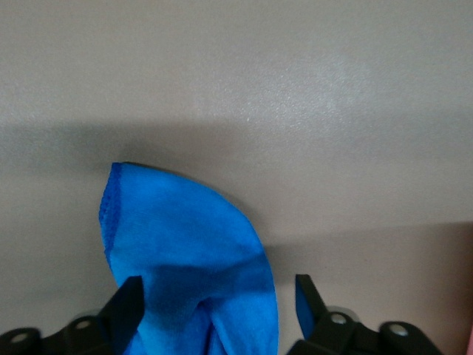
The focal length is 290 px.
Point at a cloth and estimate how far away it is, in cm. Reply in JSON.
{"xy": [171, 232], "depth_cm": 15.7}
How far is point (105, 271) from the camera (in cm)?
18.8
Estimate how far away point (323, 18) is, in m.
0.169
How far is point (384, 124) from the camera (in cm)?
18.3
